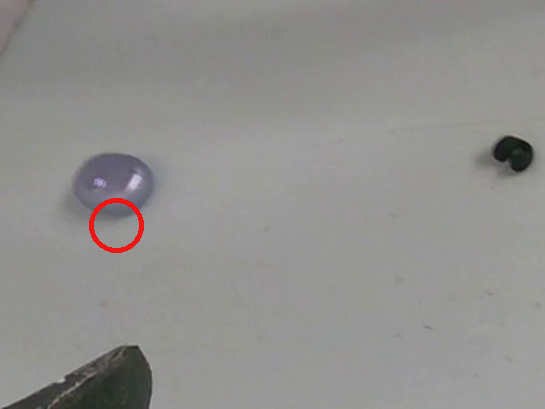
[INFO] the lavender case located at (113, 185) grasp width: 6.2 cm
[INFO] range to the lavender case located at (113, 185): 51.7 cm
